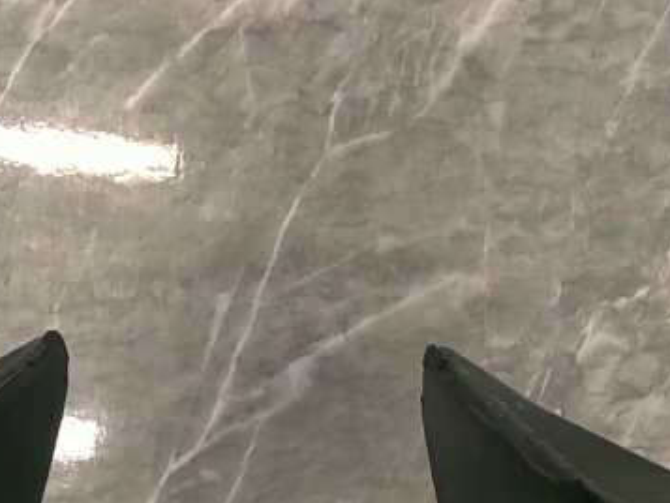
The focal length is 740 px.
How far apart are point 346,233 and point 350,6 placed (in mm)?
94

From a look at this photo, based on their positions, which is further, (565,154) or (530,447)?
(565,154)

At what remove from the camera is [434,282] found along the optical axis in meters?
0.32

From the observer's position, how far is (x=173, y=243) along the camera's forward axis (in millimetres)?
296

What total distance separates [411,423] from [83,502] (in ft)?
0.47

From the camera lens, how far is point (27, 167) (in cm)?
28.2

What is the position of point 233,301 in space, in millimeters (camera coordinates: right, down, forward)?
(-42, 21, 302)

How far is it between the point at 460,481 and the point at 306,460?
200mm

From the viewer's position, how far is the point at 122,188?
0.29 m

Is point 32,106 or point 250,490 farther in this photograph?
point 250,490

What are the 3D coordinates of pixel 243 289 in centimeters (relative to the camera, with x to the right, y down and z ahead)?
(-3.9, 1.6, 30.3)

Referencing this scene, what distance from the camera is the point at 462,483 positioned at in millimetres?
120

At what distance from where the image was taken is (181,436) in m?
0.30

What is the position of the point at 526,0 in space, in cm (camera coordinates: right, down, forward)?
(8.2, -10.7, 32.6)

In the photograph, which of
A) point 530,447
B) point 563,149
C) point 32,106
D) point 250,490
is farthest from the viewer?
point 563,149

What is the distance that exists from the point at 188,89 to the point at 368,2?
0.274ft

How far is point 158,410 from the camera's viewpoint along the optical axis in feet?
0.97

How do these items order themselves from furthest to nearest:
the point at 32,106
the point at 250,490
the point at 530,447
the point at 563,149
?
1. the point at 563,149
2. the point at 250,490
3. the point at 32,106
4. the point at 530,447

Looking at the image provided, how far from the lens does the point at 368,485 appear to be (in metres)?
0.32

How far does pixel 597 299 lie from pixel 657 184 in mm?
58

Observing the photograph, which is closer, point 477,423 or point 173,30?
point 477,423

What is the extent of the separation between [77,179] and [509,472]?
234mm

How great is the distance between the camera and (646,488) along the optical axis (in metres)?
0.08
